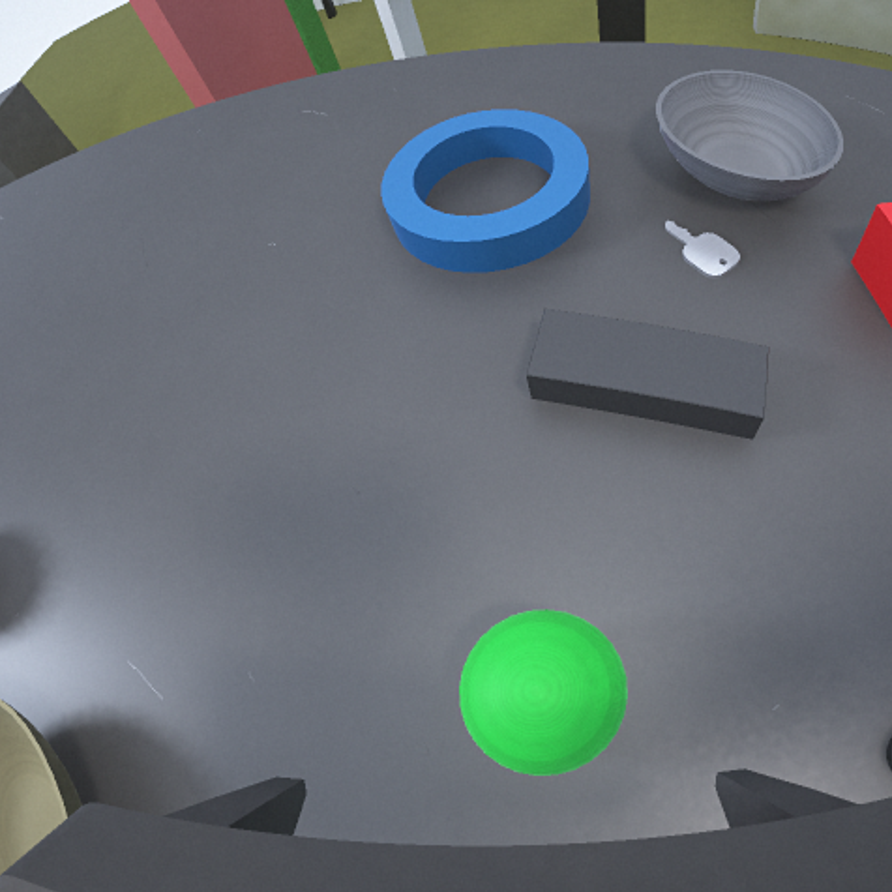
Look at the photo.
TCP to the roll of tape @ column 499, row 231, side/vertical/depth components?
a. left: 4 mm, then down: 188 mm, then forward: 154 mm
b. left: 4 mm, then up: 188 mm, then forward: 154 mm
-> b. left: 4 mm, then up: 188 mm, then forward: 154 mm
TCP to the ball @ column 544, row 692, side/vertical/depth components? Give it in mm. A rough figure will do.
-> Right: 10 mm, then up: 10 mm, then forward: 41 mm
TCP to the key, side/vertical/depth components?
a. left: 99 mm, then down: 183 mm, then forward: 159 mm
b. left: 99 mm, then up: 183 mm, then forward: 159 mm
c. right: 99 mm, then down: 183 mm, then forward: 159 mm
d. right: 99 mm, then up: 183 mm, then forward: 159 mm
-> d. right: 99 mm, then up: 183 mm, then forward: 159 mm
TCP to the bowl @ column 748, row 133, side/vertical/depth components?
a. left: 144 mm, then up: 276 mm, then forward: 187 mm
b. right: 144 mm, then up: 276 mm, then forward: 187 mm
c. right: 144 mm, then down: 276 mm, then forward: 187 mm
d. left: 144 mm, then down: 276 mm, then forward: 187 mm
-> b. right: 144 mm, then up: 276 mm, then forward: 187 mm
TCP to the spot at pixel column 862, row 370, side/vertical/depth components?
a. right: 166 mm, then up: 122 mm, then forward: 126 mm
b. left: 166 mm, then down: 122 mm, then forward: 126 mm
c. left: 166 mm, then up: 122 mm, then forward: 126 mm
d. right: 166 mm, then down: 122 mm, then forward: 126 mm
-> a. right: 166 mm, then up: 122 mm, then forward: 126 mm
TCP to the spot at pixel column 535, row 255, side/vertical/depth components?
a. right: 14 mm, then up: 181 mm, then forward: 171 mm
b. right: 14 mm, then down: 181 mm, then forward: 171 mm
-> a. right: 14 mm, then up: 181 mm, then forward: 171 mm
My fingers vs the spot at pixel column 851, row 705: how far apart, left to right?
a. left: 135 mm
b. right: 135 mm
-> b. right: 135 mm
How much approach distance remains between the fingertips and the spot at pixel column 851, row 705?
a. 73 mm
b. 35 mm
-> a. 73 mm
